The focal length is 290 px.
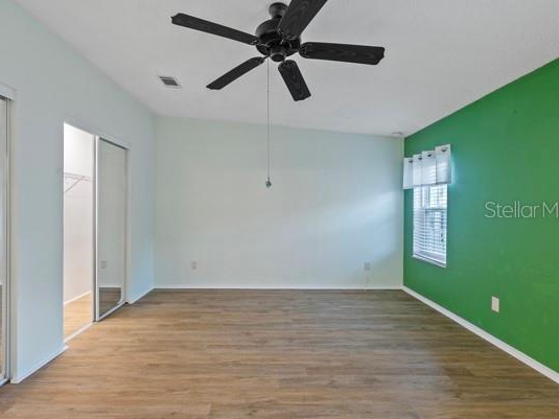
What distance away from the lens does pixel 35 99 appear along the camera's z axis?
7.18 feet

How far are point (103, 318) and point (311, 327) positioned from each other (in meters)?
2.36

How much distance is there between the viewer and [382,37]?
7.03ft

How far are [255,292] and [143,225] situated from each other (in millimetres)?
1921

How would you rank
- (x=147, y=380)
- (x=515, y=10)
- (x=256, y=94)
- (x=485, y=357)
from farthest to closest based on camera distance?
(x=256, y=94)
(x=485, y=357)
(x=147, y=380)
(x=515, y=10)

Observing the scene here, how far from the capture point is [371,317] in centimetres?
351

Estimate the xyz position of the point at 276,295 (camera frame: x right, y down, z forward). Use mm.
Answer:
(-53, 1260, 4278)

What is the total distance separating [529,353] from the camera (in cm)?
254

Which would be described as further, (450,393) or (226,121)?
(226,121)

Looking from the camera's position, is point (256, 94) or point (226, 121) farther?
point (226, 121)

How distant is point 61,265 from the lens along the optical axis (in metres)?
2.50

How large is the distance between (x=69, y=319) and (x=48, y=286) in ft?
3.71

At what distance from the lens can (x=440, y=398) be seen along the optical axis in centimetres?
206

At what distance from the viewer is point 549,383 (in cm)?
226

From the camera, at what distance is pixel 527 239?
8.48ft

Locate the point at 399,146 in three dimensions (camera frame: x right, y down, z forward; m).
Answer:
(1.92, -1.00, 4.75)

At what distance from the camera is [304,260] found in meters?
4.67

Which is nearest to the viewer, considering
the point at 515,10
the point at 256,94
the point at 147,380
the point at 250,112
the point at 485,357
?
the point at 515,10

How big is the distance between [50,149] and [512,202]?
405cm

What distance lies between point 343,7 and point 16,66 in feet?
7.58

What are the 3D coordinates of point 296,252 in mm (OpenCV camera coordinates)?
(259, 685, 4660)

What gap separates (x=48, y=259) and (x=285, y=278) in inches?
124

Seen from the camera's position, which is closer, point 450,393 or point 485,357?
point 450,393
